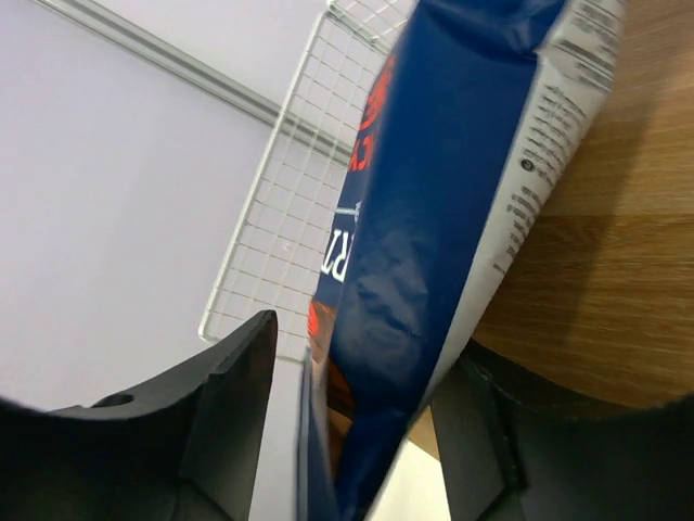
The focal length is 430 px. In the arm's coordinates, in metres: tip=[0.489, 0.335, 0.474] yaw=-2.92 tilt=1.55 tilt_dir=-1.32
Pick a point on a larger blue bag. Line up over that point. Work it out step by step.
Larger blue bag: at (490, 91)
Where the gripper would land: (437, 354)
Error right in the picture: about 0.085 m
Error up in the picture: about 0.007 m
Picture right, in the arm's axes = (cos(yaw), sin(yaw)) = (cos(-2.92), sin(-2.92)) = (-0.976, -0.220)
Picture up, in the arm's axes = (-sin(yaw), cos(yaw)) = (0.220, -0.976)
Move = error right * picture right + error up * picture up = 0.085 * (-0.976, -0.220) + 0.007 * (0.220, -0.976) = (-0.081, -0.026) m
New position = tip + move = (0.489, 0.335) + (-0.081, -0.026) = (0.408, 0.309) m
Length of the move = sqrt((-0.081)^2 + (-0.026)^2) = 0.085 m
Lined up before the move (within 0.02 m)? 0.085 >= 0.02, so no
